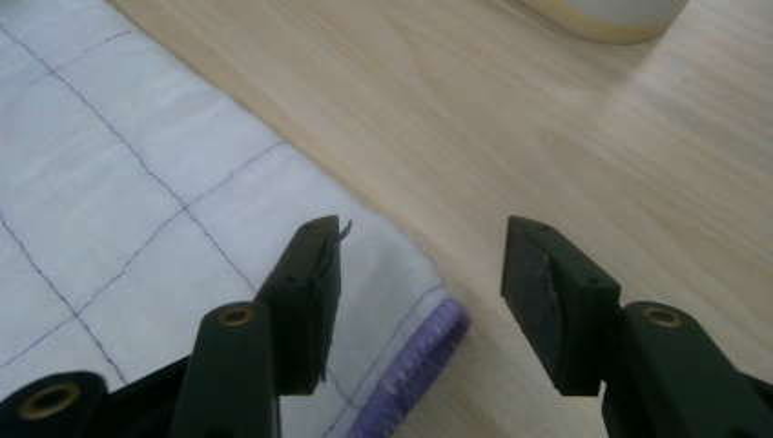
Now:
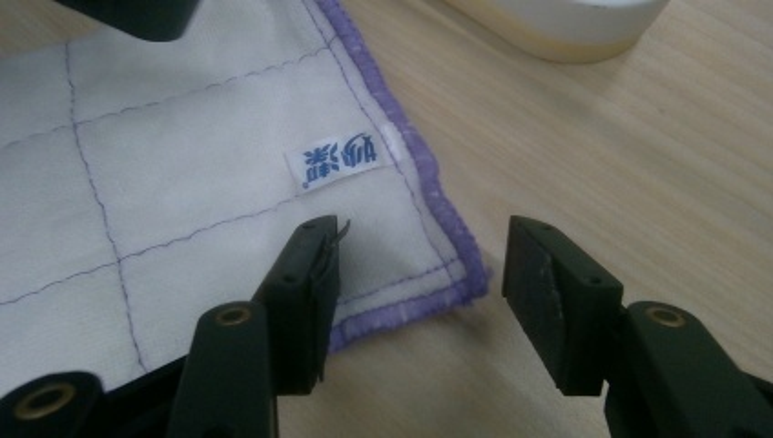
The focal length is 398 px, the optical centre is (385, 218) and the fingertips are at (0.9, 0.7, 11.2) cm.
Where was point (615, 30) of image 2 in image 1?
[648, 12]
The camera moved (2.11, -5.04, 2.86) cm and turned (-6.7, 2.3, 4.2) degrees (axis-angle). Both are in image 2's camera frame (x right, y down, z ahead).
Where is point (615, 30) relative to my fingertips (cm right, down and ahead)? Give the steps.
Same point in image 1: (648, 12)
Lens distortion: small
Without the rotation = (648, 12) rotated by (6.7, -2.3, -4.2) degrees = (626, -64)
Disparity in y = -64 - 30 = -94 px
Pixels from centre = -64 - 218 = -282 px
Depth = (focal length * move down - pixels from centre * move ahead) / disparity = (398 * (-5.04) - (-282) * 2.86) / (-94) = (-2005.92 - (-806.52)) / (-94) = -1199.4 / (-94) = 12.8 cm
Right of the camera = (x - centre x) * depth / focal length = (615 - 385) * 12.8 / 398 = 7.4 cm
Down from the camera = (y - centre y) * depth / focal length = (30 - 218) * 12.8 / 398 = -6.0 cm
Offset = (right, down, depth) - fingertips = (7.4, -6.0, 12.8) - (0.9, 0.7, 11.2) = (6.5, -6.7, 1.6) cm
Is that point where the fingertips would close? no
